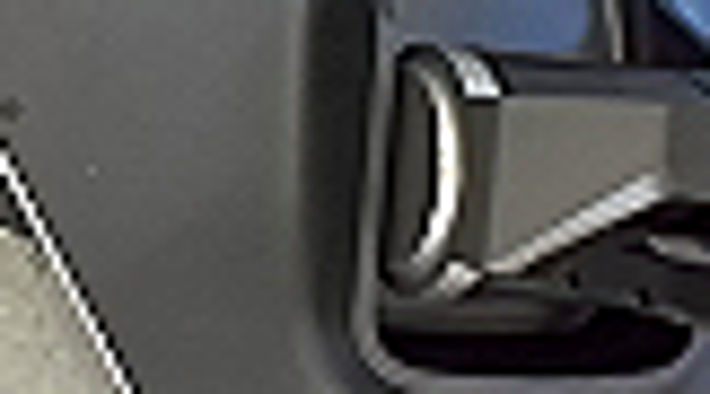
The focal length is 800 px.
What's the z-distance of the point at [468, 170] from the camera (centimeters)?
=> about 35 centimeters
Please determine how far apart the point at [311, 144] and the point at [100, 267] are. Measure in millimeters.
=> about 123 millimeters
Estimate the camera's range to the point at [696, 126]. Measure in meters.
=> about 0.27 meters
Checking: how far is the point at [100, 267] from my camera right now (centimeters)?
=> about 38 centimeters
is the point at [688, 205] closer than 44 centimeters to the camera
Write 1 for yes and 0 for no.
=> 1
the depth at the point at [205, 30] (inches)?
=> about 16 inches
